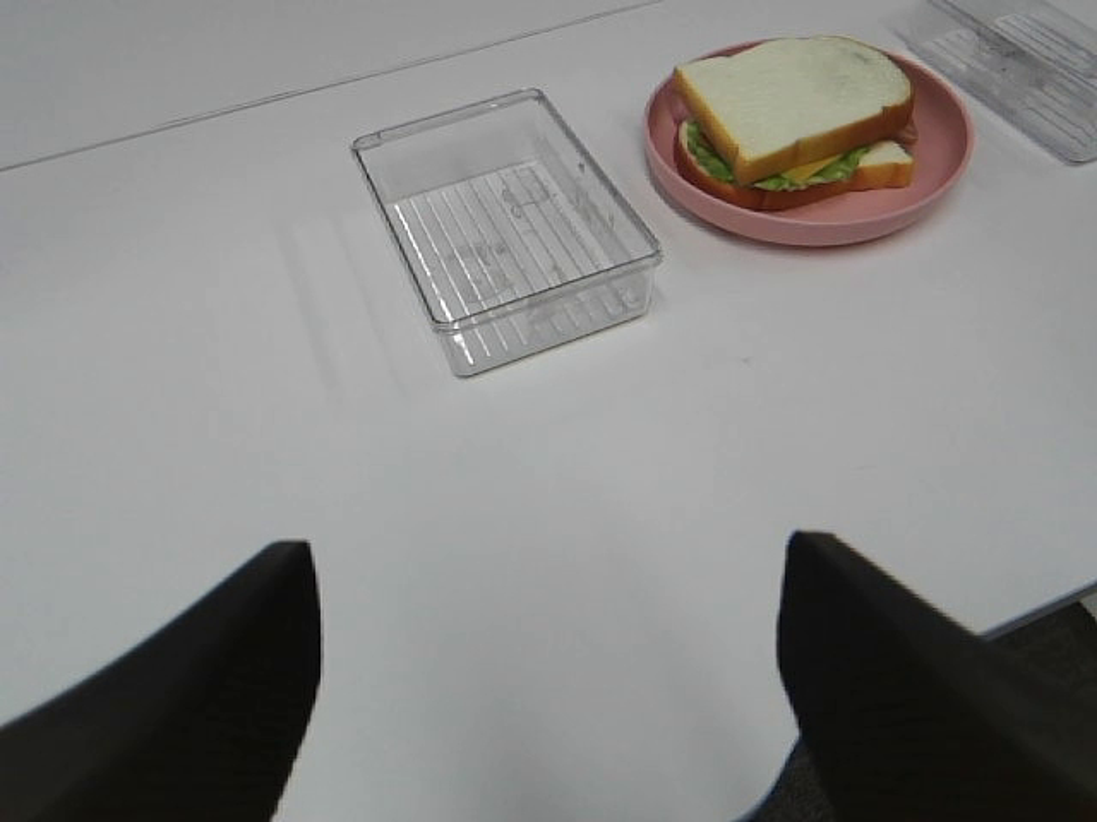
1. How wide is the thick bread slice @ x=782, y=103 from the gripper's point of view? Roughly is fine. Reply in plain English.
Something like 13 cm.
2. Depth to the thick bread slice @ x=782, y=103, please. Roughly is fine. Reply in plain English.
Close to 53 cm.
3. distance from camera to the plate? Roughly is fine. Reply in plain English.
The camera is 53 cm from the plate.
